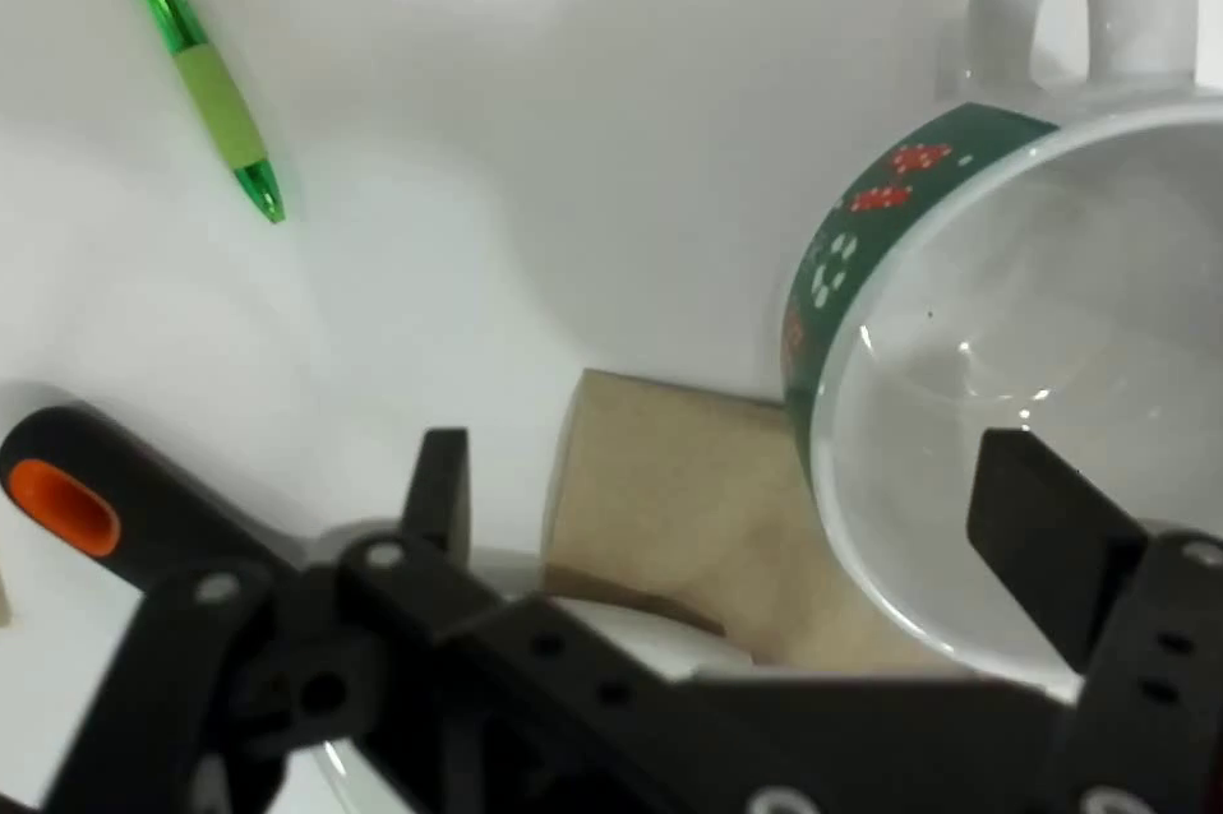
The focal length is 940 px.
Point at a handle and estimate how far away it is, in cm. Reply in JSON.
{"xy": [95, 486], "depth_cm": 26.5}
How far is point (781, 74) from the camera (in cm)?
23.1
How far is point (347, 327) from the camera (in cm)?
26.5
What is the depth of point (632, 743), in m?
0.08
